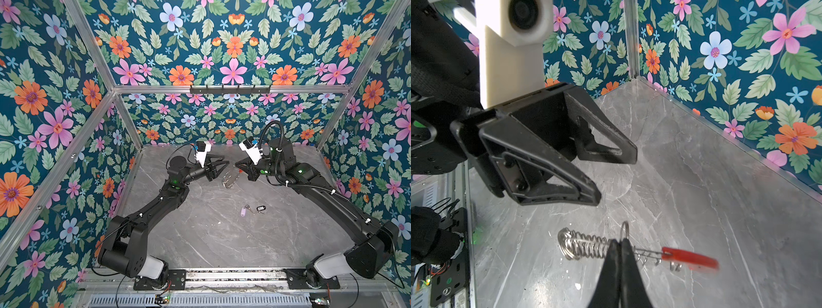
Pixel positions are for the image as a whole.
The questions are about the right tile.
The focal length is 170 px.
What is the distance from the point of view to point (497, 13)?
9.0cm

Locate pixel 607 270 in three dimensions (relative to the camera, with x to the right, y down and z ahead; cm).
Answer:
(-0.3, 4.4, 7.1)

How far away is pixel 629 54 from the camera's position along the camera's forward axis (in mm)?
729

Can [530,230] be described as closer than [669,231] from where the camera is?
No

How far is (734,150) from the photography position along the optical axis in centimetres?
47.5

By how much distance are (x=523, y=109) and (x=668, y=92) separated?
2.115 ft

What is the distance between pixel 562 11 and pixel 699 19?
405 millimetres

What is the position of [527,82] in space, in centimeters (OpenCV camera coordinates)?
(-6.9, -5.3, 13.5)

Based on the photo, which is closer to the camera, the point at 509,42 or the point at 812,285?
the point at 509,42

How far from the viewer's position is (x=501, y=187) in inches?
5.41

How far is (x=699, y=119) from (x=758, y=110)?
0.168m

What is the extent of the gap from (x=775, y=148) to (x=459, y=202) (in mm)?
870

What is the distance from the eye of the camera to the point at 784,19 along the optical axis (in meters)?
0.312

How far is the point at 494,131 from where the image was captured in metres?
0.105

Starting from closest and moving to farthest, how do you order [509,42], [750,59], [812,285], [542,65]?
[509,42], [542,65], [812,285], [750,59]

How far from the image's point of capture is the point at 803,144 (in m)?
0.380

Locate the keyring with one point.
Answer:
(590, 248)

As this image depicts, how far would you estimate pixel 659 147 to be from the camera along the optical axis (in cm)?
52.0
